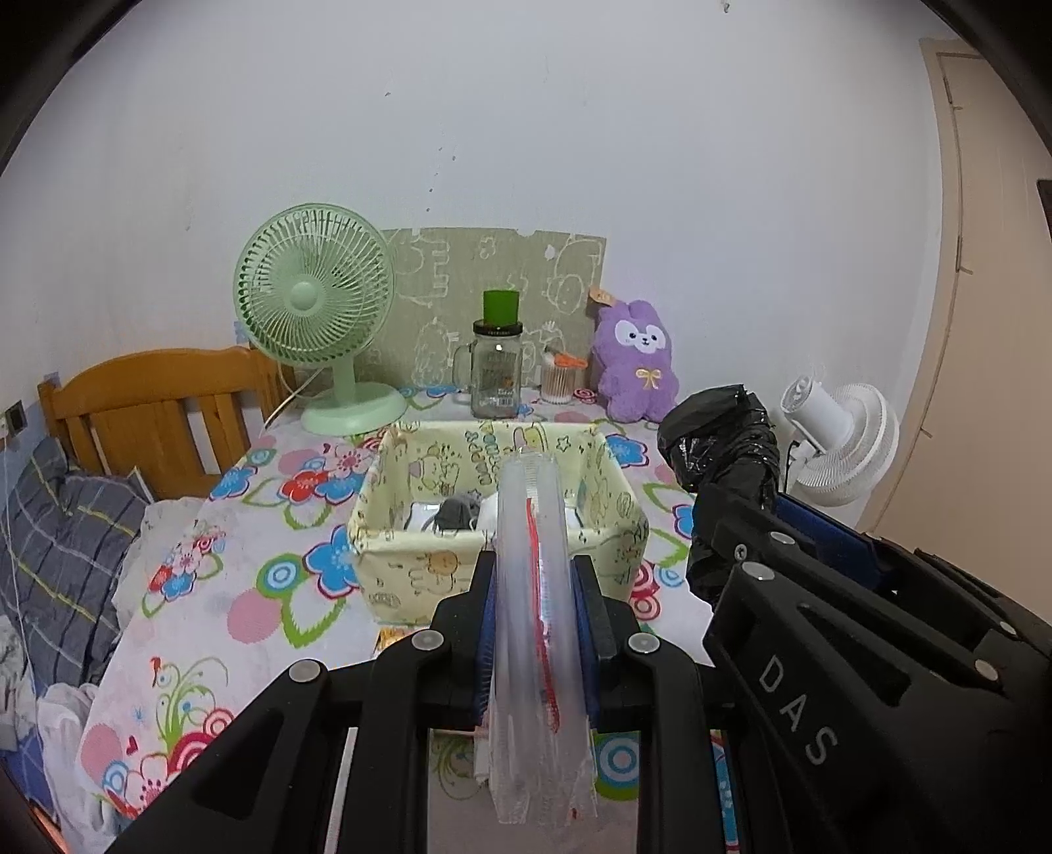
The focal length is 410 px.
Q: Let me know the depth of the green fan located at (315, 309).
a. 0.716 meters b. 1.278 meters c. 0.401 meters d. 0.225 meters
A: c
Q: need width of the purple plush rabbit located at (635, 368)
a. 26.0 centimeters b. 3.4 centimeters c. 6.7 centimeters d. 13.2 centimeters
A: d
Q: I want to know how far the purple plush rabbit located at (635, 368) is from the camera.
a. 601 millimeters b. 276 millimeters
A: a
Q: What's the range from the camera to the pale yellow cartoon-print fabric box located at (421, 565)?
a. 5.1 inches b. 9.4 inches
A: b
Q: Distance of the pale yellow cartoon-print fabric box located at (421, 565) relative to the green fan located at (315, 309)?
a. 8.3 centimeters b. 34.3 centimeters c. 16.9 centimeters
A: b
